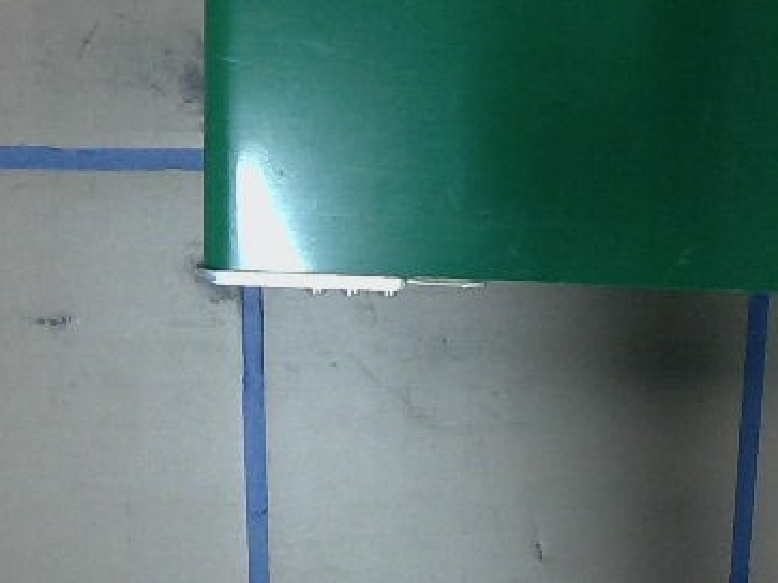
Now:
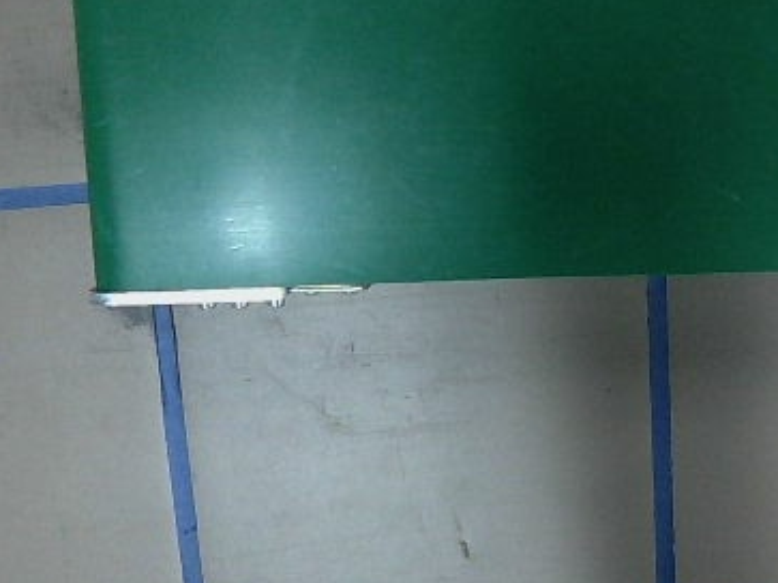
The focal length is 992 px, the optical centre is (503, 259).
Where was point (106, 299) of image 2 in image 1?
[214, 276]
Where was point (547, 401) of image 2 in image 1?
[636, 408]
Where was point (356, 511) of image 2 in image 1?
[432, 505]
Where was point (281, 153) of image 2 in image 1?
[411, 138]
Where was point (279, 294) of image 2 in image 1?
[394, 285]
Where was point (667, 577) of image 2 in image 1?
out of view
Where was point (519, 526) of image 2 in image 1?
[595, 531]
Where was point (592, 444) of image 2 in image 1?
[677, 454]
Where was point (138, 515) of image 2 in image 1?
[207, 495]
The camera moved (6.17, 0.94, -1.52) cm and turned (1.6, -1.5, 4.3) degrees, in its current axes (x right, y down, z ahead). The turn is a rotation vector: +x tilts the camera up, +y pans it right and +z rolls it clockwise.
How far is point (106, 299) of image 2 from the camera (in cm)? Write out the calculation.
Match in image 1: (214, 276)
Lens distortion: small
Corrected for the turn = (214, 276) rotated by (-1.6, 1.5, -4.3) degrees = (245, 324)
Parallax in x = 245 − 106 = 139 px
Pixels from centre = 245 − 503 = -258 px
Depth = (focal length × move right − pixels from centre × move ahead) / parallax = (992 × 6.17 − (-258) × (-1.52)) / 139 = (6120.64 − 392.16) / 139 = 5728.48 / 139 = 41.2 cm
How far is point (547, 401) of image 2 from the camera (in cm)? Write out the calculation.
Match in image 1: (636, 408)
Lens distortion: small
Corrected for the turn = (636, 408) rotated by (-1.6, 1.5, -4.3) degrees = (675, 426)
Parallax in x = 675 − 547 = 128 px
Pixels from centre = 675 − 503 = 172 px
Depth = (focal length × move right − pixels from centre × move ahead) / parallax = (992 × 6.17 − 172 × (-1.52)) / 128 = (6120.64 − (-261.44)) / 128 = 6382.08 / 128 = 49.9 cm
